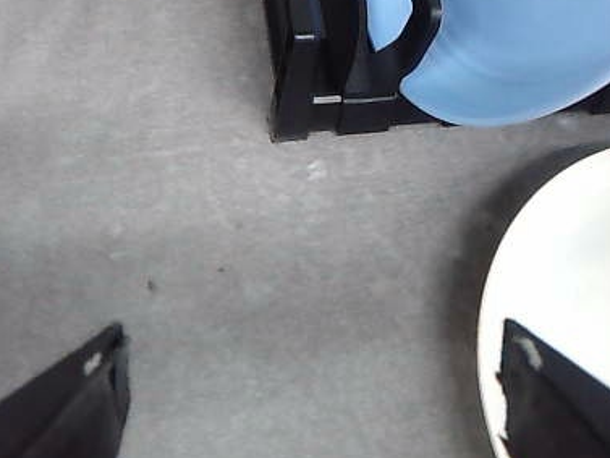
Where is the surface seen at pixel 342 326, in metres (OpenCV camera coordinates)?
(0.015, 0.039, 0.303)

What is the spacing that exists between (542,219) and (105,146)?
188mm

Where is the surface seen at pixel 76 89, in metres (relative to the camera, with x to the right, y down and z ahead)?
(-0.100, -0.061, 0.321)

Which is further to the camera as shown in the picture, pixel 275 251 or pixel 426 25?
pixel 275 251

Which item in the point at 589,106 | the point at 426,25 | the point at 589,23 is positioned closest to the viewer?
the point at 589,23

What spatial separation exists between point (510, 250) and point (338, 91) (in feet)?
0.320

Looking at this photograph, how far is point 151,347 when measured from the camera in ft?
0.953

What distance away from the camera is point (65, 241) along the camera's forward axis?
29.8cm

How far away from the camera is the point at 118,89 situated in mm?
324

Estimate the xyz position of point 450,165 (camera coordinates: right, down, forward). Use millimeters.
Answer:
(67, -29, 335)

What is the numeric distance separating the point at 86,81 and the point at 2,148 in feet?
0.150

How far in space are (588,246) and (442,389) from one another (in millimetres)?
91

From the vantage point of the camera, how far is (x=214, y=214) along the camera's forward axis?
0.312m

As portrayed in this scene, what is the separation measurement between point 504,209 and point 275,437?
0.462 ft

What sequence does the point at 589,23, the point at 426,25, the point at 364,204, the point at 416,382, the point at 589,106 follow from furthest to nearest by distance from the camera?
the point at 589,106, the point at 364,204, the point at 416,382, the point at 426,25, the point at 589,23

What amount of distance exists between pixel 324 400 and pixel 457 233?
0.305 ft

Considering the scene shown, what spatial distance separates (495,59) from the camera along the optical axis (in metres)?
0.298

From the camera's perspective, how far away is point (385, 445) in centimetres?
29.0

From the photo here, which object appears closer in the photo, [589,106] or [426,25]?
[426,25]

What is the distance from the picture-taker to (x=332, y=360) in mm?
298

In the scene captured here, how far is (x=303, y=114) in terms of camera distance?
1.019ft

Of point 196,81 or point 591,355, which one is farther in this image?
point 196,81

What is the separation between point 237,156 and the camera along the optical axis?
1.055ft
